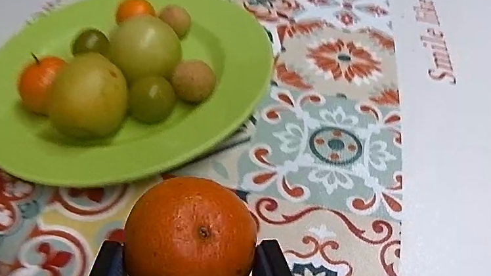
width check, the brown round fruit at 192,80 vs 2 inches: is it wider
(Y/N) N
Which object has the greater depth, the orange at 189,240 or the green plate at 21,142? The green plate
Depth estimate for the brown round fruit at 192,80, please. 9.4 inches
